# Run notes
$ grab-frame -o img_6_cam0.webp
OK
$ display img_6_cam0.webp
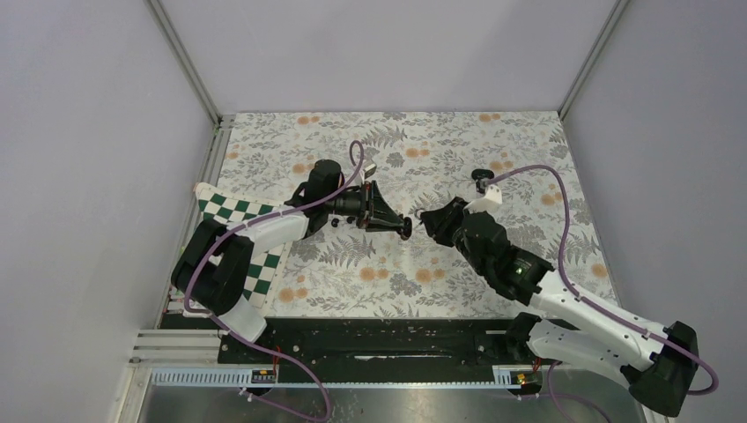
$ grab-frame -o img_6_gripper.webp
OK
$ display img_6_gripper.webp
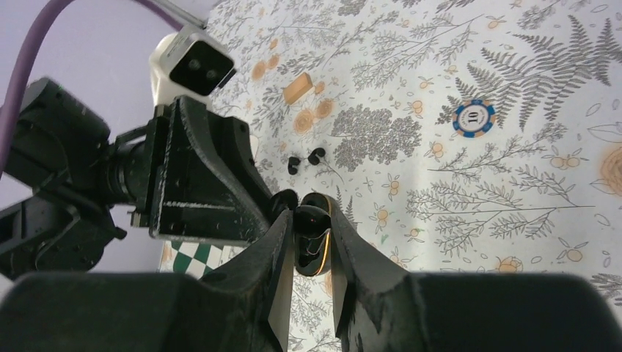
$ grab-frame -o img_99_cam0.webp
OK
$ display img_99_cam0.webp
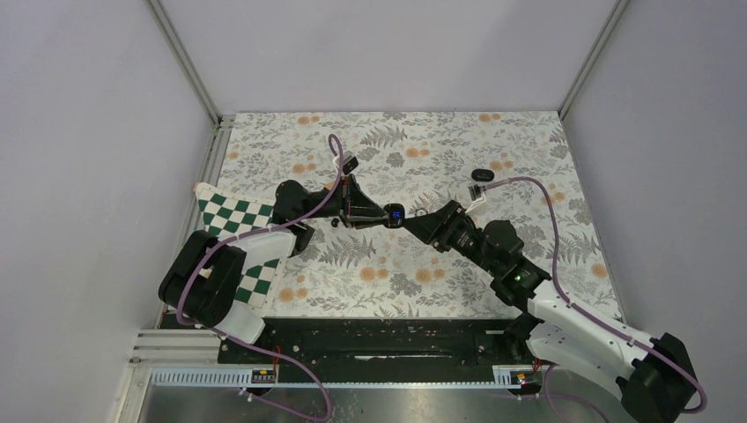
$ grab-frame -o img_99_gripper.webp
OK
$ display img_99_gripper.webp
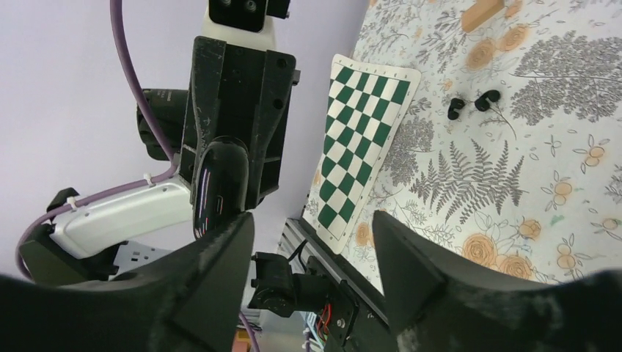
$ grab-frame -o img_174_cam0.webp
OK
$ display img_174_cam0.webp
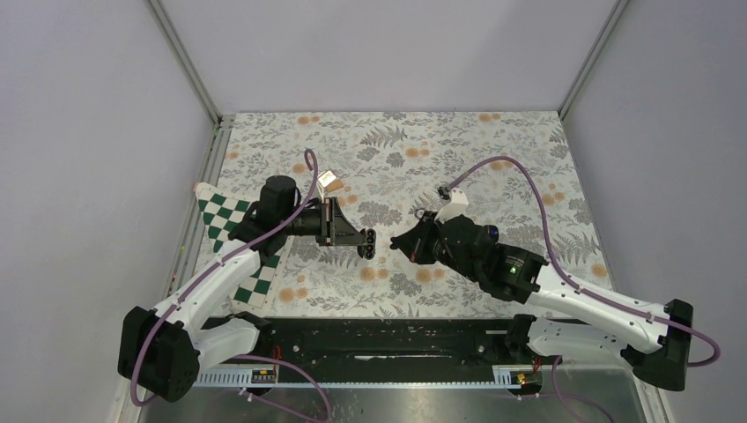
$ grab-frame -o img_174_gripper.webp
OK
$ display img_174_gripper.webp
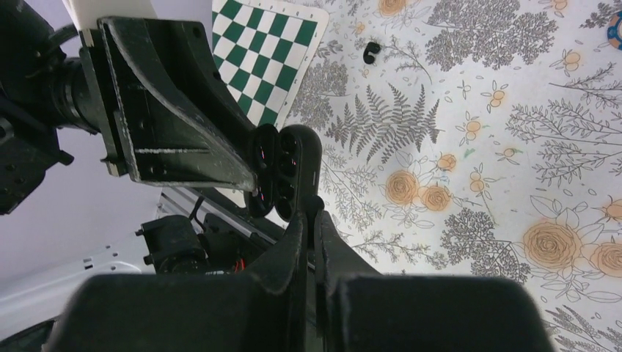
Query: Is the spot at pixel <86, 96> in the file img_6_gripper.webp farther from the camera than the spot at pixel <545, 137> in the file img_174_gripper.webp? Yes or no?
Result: yes
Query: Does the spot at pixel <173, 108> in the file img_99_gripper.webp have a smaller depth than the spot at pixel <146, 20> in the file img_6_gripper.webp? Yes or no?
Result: yes
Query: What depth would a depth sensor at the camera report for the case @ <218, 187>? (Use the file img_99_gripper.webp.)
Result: 136 mm
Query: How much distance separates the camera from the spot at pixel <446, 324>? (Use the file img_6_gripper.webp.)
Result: 32 mm
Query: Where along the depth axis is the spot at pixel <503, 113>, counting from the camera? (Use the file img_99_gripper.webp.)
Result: 337 mm
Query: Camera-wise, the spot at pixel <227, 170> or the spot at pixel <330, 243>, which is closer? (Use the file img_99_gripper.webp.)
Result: the spot at pixel <227, 170>
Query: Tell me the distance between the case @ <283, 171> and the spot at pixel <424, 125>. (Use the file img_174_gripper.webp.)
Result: 216 mm
